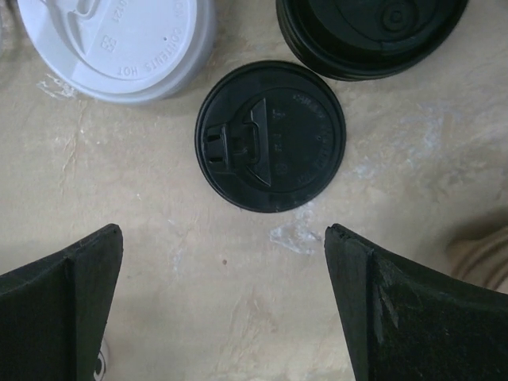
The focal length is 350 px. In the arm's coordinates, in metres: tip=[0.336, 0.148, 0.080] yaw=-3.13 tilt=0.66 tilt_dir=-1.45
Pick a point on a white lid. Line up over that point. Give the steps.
White lid: pixel (125, 48)
Spot straight below the gripper: (232, 199)
Offset right in the picture ≈ -0.048 m
Offset up in the picture ≈ 0.080 m
Picture right, in the arm's axes = (cos(yaw), sin(yaw)) = (cos(-3.13), sin(-3.13)) = (-1.000, -0.012)
Picture up, in the arm's axes = (-sin(yaw), cos(yaw)) = (0.012, -1.000)
Move = offset right · picture right + offset up · picture up = -0.048 · (-1.000, -0.012) + 0.080 · (0.012, -1.000) = (0.049, -0.079) m
New position = tip + move = (0.336, 0.148) + (0.049, -0.079) = (0.385, 0.069) m
Length of the move = √(0.049² + (-0.079)²) = 0.093 m
Lined up to begin with (within 0.02 m)? 0.093 ≥ 0.02, so no
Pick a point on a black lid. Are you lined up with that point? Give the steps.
Black lid: pixel (271, 132)
Spot straight below the gripper: (232, 199)
Offset right in the picture ≈ 0.022 m
Offset up in the picture ≈ 0.040 m
Picture right, in the arm's axes = (cos(yaw), sin(yaw)) = (cos(-3.13), sin(-3.13)) = (-1.000, -0.012)
Picture up, in the arm's axes = (-sin(yaw), cos(yaw)) = (0.012, -1.000)
Move = offset right · picture right + offset up · picture up = 0.022 · (-1.000, -0.012) + 0.040 · (0.012, -1.000) = (-0.022, -0.040) m
New position = tip + move = (0.336, 0.148) + (-0.022, -0.040) = (0.314, 0.108) m
Length of the move = √((-0.022)² + (-0.040)²) = 0.046 m
Lined up (within 0.02 m)? 0.046 ≥ 0.02, so no
